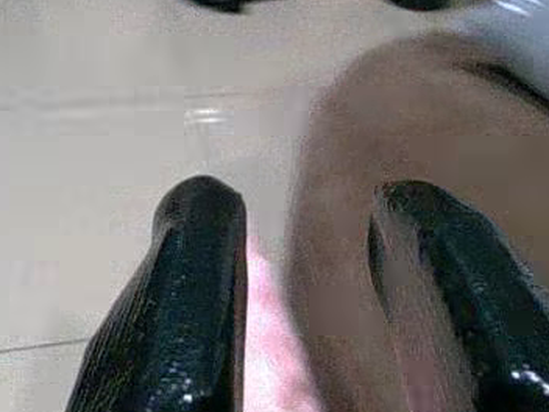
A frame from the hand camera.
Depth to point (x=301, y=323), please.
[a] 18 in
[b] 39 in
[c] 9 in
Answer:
a
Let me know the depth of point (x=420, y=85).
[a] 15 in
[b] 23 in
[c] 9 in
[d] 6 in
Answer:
b
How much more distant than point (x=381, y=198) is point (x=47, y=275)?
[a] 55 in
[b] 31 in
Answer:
b
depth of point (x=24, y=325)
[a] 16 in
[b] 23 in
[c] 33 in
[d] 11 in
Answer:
c
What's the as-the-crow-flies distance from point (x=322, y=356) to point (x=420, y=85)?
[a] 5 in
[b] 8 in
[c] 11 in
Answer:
c
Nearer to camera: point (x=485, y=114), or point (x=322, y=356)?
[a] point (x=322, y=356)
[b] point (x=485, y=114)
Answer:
a
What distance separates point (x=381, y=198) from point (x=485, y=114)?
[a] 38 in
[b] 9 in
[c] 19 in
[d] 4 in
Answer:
c
